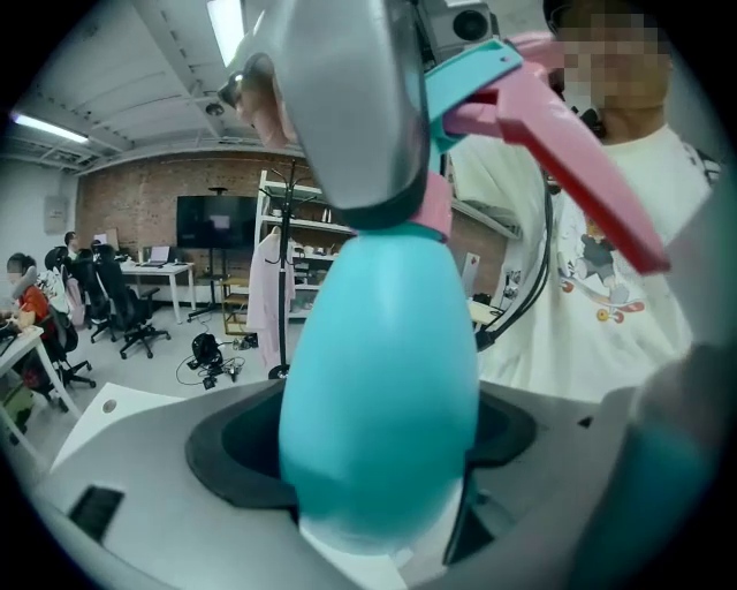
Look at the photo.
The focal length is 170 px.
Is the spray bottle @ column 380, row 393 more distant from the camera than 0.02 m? yep
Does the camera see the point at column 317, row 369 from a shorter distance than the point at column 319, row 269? yep
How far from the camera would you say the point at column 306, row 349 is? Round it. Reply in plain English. Maybe 0.07 m.
